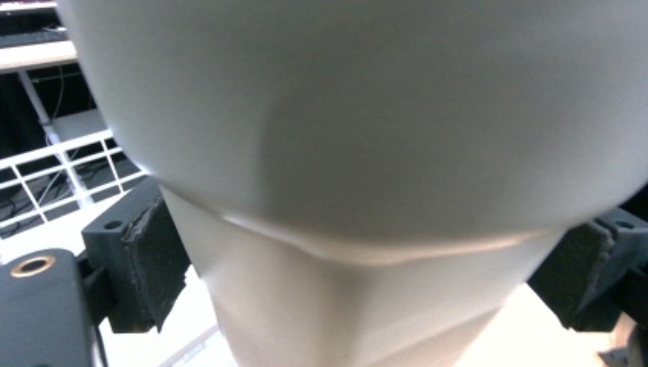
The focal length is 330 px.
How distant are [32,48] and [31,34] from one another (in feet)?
0.437

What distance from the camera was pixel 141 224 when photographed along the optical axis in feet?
0.229

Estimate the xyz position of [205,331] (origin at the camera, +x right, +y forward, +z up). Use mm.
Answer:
(-133, 371, -165)

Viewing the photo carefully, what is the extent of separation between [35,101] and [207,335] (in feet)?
5.140

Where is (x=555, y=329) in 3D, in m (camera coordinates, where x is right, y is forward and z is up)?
(0.274, 0.389, -0.172)

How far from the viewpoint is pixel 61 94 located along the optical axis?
1.519 m

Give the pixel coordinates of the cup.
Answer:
[352,190]

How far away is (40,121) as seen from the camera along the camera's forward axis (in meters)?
1.437

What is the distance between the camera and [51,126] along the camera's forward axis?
143.8 centimetres

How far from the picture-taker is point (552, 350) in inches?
14.49

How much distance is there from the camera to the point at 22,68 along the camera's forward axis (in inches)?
45.16

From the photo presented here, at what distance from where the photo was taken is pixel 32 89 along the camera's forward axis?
1352 mm

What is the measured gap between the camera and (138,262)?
0.068 meters
